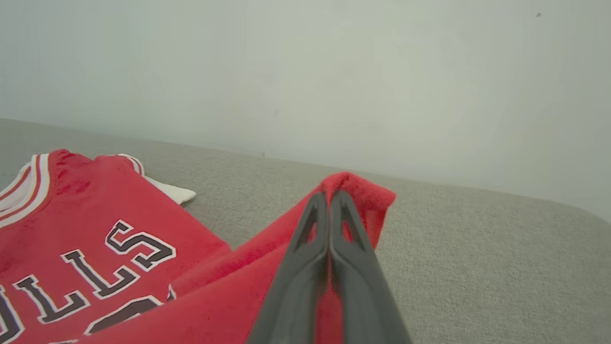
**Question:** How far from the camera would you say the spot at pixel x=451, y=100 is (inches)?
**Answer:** About 19.9 in from the camera.

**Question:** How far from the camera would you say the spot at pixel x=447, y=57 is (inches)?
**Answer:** About 18.8 in from the camera.

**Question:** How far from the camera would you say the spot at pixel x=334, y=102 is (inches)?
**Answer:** About 22.0 in from the camera.

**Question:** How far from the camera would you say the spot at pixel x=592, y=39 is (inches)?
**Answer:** About 16.4 in from the camera.

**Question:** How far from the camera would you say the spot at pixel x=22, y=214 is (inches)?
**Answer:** About 11.3 in from the camera.

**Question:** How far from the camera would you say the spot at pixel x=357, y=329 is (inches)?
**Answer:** About 2.4 in from the camera.

